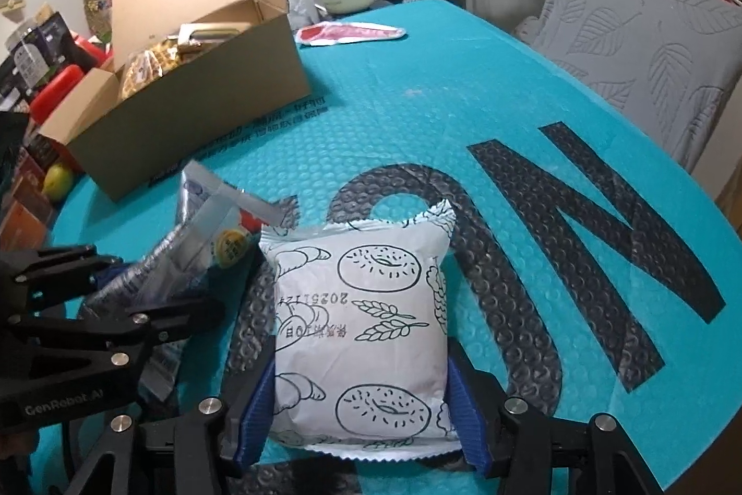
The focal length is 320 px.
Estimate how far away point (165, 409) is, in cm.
13.0
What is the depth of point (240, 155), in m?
0.232
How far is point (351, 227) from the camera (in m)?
0.124
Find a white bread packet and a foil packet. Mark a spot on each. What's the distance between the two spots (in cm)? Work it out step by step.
White bread packet: at (365, 323), depth ≈ 9.5 cm
Foil packet: at (203, 250), depth ≈ 13.8 cm
Offset across the image ≈ 7.9 cm
Depth offset = 13.8 − 9.5 = 4.3 cm
Straight-line distance = √(offset across the image² + depth offset²) = √(7.9² + 4.3²) = 9.0 cm
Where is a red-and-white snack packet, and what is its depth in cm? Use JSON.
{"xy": [349, 31], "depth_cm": 33.3}
